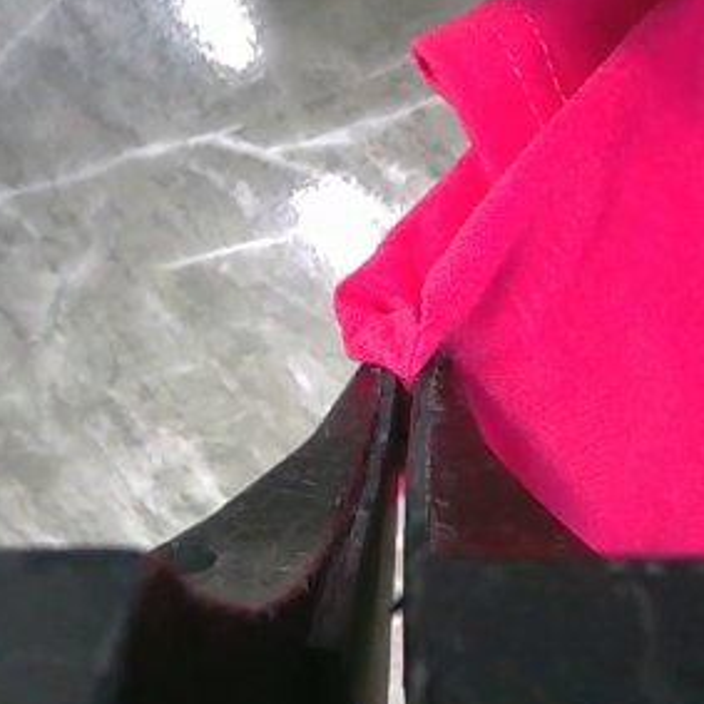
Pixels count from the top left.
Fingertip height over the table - 89 mm.
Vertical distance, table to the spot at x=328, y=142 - 0 mm.
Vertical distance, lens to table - 232 mm.
